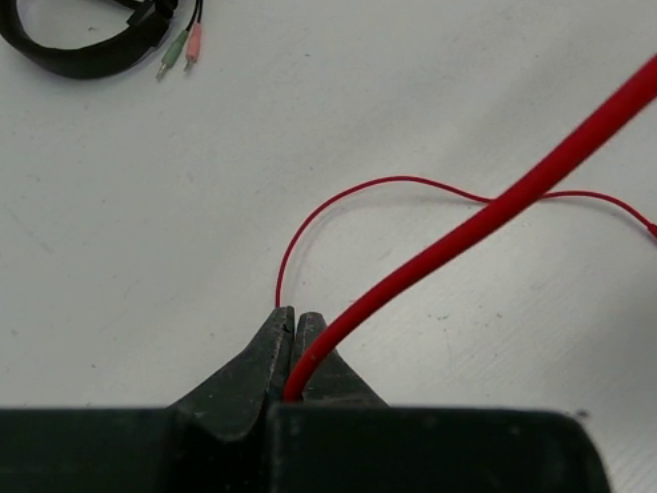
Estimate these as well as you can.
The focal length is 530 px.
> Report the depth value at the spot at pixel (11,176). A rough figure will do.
approx. 16 in
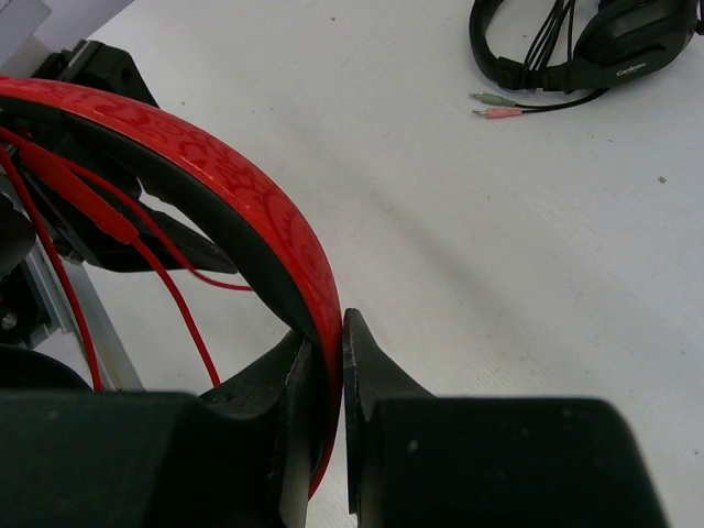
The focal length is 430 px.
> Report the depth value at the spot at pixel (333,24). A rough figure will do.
approx. 21 in
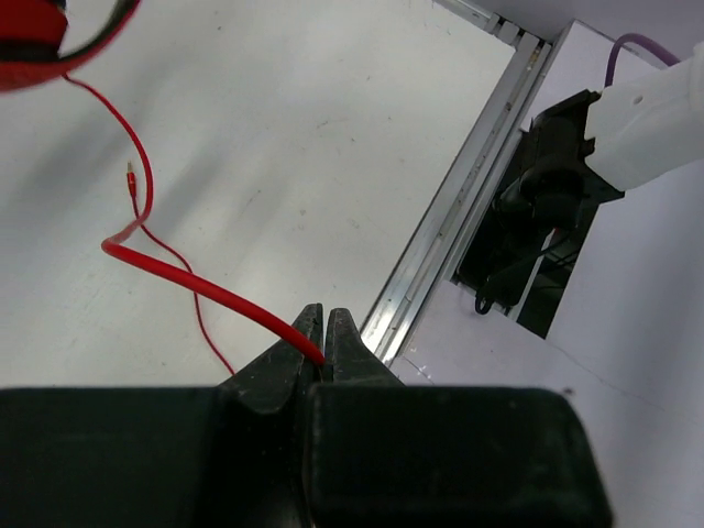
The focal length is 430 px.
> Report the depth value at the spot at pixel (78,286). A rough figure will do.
approx. 15 in
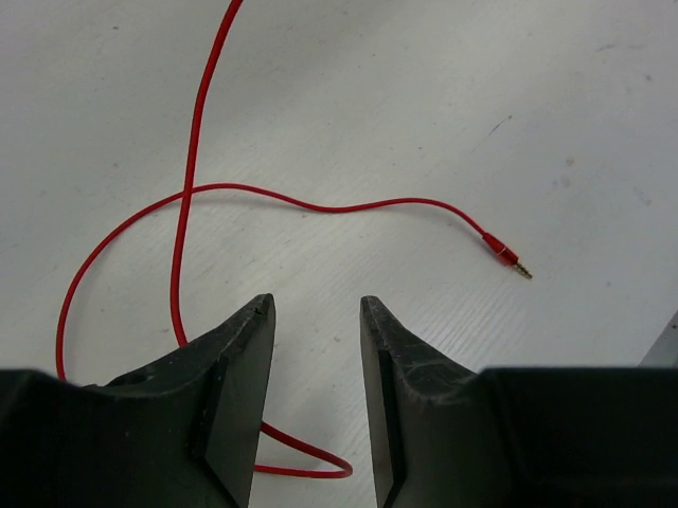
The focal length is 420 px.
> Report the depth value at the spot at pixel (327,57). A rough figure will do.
approx. 11 in
